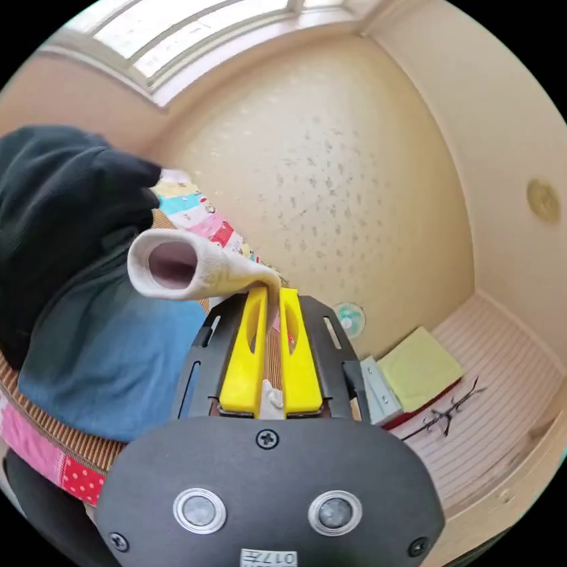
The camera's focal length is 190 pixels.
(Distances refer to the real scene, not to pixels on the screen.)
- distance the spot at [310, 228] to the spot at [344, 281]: 3.0 ft
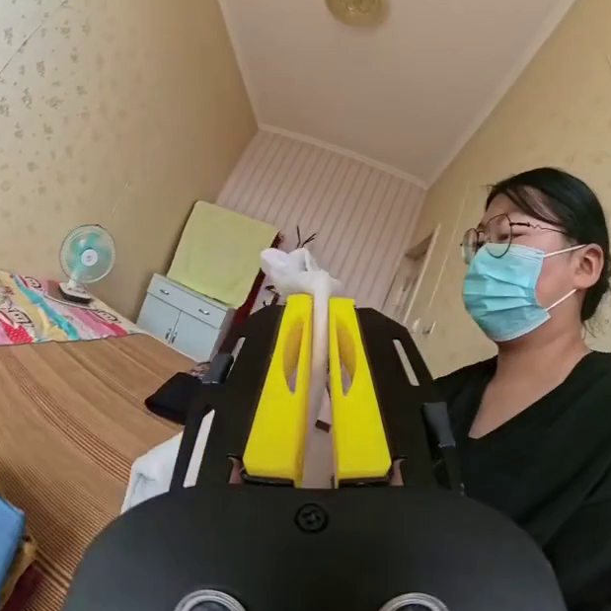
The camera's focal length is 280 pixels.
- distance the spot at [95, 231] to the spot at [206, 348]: 6.5 ft
